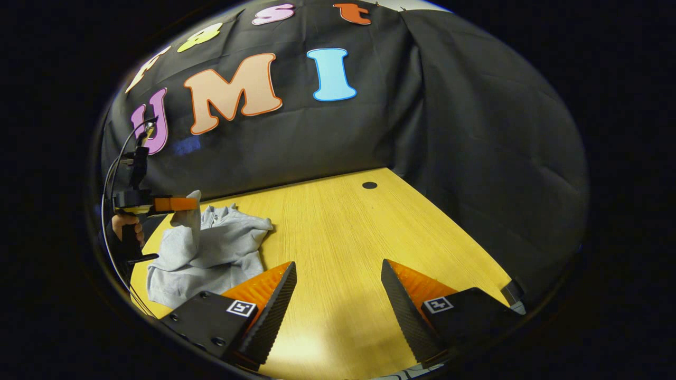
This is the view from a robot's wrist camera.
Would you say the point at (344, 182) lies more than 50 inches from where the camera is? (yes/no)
No.
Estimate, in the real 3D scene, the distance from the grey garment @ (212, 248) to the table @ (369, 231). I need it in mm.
Estimated: 401 millimeters.
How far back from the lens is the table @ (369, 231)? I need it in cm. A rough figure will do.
The camera is 39 centimeters from the table @ (369, 231).
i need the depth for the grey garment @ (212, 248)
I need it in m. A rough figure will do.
I'd estimate 0.32 meters.
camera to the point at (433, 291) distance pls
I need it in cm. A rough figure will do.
About 8 centimeters from the camera.
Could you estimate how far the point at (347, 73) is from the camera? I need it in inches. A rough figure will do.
Depth: 20 inches.
